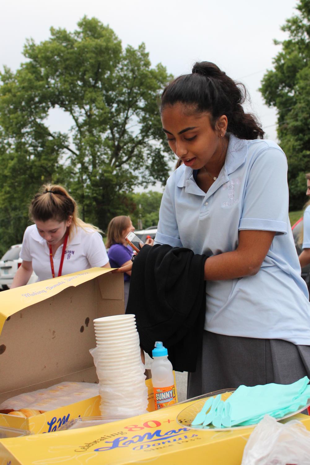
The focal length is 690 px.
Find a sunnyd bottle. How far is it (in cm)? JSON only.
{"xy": [162, 377], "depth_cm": 179.4}
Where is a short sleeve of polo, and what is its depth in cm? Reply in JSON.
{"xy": [267, 193], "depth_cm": 181.1}
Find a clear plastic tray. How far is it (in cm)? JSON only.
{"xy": [89, 422], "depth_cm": 164.1}
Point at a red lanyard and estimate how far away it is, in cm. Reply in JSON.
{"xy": [61, 258], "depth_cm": 295.5}
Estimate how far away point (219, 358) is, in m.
1.92
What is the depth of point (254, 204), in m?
1.82
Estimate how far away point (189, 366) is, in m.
1.95
